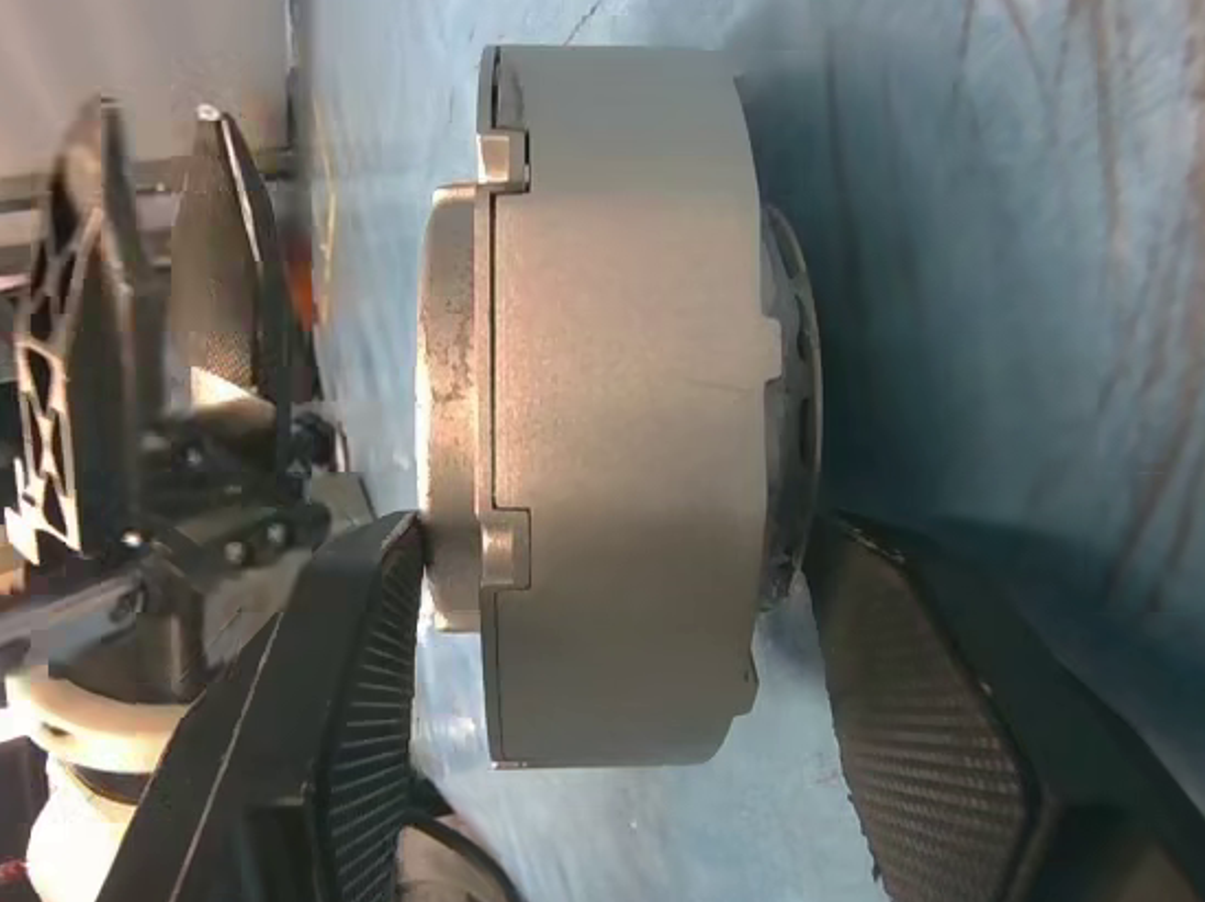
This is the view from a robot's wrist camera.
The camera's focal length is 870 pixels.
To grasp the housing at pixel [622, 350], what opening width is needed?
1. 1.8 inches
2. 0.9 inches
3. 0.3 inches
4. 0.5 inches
1.
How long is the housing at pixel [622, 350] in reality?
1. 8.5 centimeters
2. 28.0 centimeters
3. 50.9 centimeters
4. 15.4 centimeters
1.
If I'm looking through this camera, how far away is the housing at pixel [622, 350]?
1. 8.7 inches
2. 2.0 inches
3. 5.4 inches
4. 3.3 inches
4.
